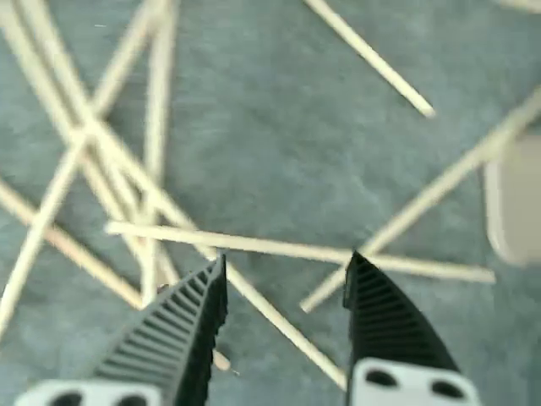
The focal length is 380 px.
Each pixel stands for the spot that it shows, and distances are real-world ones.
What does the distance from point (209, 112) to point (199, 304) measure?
0.316ft

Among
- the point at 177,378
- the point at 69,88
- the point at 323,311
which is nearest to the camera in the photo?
the point at 177,378

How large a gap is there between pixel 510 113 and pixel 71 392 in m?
0.207

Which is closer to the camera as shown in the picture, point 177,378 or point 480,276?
point 177,378

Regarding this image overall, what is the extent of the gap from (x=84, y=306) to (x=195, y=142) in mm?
88

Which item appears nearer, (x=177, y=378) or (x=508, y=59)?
(x=177, y=378)

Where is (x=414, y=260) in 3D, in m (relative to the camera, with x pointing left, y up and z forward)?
(-0.069, -0.027, 0.181)

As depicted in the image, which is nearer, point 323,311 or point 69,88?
point 69,88

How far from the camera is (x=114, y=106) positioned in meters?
0.167

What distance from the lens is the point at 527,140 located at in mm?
185

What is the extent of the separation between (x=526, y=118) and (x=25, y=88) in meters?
0.230

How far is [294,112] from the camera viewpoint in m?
0.175

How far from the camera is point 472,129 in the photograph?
0.183 m

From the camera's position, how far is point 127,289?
0.170m

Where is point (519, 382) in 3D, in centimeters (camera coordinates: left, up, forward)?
(-12.5, -8.9, 19.0)

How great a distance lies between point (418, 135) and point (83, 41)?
6.11 inches

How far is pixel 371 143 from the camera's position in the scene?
0.179 meters

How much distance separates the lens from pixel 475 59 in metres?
0.183

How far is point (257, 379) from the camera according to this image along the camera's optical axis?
0.179 meters

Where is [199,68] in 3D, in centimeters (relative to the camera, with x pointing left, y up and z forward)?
(3.1, 6.0, 17.0)

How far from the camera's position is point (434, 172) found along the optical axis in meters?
0.182

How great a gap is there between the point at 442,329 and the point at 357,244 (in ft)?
0.194

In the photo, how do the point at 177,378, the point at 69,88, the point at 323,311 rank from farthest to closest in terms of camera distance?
the point at 323,311 > the point at 69,88 > the point at 177,378
